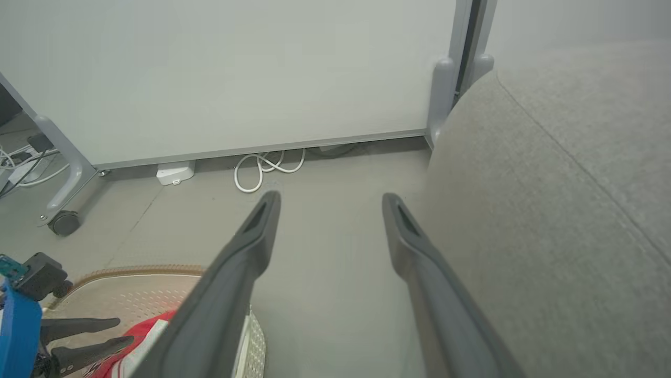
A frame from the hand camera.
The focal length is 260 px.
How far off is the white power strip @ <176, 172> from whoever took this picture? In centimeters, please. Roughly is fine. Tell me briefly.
The white power strip @ <176, 172> is at a depth of 71 cm.

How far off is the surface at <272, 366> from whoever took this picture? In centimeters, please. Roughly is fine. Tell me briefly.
The surface at <272, 366> is at a depth of 38 cm.

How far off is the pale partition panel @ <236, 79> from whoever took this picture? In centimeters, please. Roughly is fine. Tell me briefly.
The pale partition panel @ <236, 79> is at a depth of 54 cm.

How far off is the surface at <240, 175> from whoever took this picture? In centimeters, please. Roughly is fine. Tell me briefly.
The surface at <240, 175> is at a depth of 71 cm.

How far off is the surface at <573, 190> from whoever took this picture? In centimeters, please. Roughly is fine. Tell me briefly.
The surface at <573, 190> is at a depth of 14 cm.

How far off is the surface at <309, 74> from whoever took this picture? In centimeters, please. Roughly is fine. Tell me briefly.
The surface at <309, 74> is at a depth of 53 cm.

